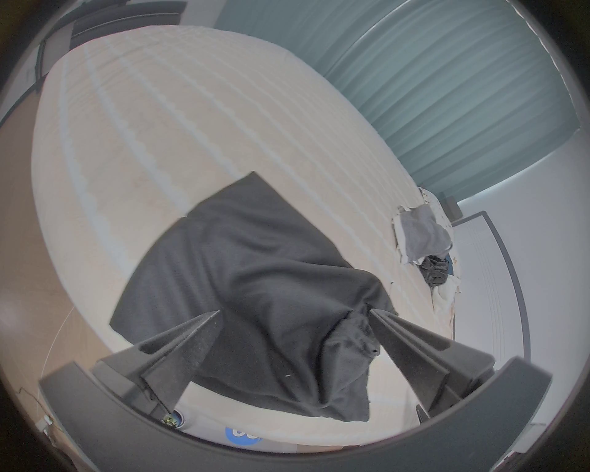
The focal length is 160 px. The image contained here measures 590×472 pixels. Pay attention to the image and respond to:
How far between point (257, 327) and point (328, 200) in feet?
0.709

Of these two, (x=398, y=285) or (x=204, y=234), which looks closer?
(x=204, y=234)

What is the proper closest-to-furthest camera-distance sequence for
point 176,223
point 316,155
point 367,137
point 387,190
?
point 176,223, point 316,155, point 387,190, point 367,137

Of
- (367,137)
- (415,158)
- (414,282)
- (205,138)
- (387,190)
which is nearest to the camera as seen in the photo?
(205,138)

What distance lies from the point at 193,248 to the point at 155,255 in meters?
0.031

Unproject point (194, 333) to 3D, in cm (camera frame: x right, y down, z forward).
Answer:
(-4.8, 4.7, 6.2)

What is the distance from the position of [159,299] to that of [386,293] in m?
0.266

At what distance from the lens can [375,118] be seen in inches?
43.15

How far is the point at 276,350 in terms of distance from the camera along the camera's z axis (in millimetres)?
121

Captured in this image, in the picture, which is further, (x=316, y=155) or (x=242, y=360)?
(x=316, y=155)

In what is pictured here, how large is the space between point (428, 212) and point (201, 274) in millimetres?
558

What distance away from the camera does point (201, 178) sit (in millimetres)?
153

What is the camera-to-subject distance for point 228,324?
4.28 inches

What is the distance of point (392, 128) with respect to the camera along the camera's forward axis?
1082 millimetres

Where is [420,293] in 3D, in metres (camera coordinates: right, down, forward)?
(0.391, 0.177, 0.397)

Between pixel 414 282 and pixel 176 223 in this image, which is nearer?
pixel 176 223

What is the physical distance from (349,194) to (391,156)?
0.846 meters

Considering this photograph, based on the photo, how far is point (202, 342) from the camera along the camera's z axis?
67 millimetres

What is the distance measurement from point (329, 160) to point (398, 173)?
671 mm

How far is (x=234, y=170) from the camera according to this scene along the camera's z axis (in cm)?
18.0

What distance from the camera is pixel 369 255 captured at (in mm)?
279

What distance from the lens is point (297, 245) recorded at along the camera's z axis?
174mm

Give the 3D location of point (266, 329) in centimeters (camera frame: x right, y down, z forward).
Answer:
(-2.4, 7.9, 12.3)
